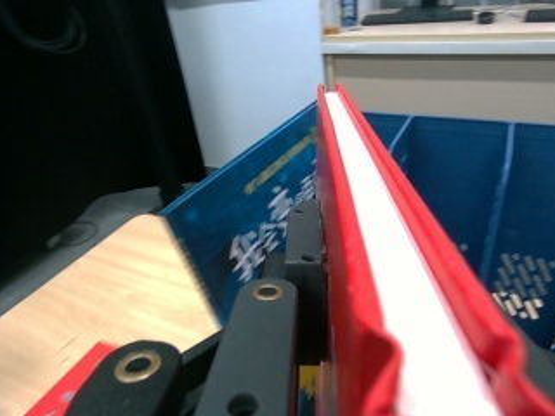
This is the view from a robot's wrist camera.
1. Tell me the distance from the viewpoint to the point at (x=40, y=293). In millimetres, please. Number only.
633
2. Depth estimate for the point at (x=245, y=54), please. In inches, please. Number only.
63.9
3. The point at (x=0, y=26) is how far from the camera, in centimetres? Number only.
131.2
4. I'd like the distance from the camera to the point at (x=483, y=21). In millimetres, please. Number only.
1292
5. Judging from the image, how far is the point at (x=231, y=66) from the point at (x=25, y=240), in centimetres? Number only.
111.8
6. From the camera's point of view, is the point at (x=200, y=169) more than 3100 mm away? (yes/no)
No.
